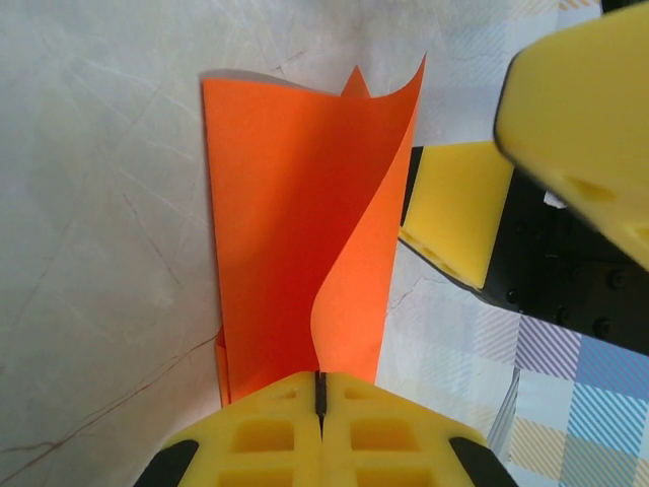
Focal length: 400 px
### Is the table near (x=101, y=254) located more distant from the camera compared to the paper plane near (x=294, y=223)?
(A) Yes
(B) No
(B)

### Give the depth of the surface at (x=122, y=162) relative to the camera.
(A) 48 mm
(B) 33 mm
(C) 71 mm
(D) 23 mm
(C)

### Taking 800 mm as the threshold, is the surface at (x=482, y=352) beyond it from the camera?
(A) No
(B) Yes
(A)

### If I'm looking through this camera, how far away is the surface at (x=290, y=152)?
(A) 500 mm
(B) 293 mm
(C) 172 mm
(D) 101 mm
(D)

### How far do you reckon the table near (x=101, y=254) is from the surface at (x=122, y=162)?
17 mm

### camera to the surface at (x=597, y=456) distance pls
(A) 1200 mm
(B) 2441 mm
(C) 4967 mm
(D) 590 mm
(D)

